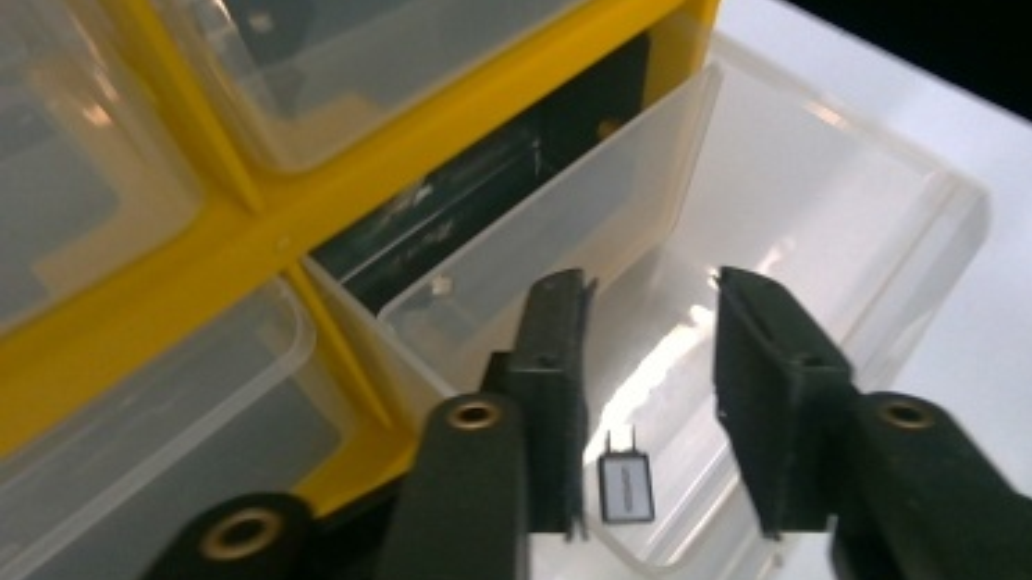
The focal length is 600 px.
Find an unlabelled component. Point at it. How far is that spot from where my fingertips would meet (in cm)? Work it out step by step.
Where the fingertips would meet: at (639, 326), depth ≈ 11.4 cm
Unlabelled component: at (628, 487), depth ≈ 16.6 cm
Forward = object depth − fingertip depth = 16.6 − 11.4 = 5.2 cm
Right of the fingertips ≈ 0.1 cm
Down from the fingertips ≈ 4.8 cm
Total distance = √(forward² + right² + down²) = √(5.2² + 0.1² + 4.8²) = 7.1 cm
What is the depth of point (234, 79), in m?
0.09
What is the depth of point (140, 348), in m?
0.09
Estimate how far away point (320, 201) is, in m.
0.11
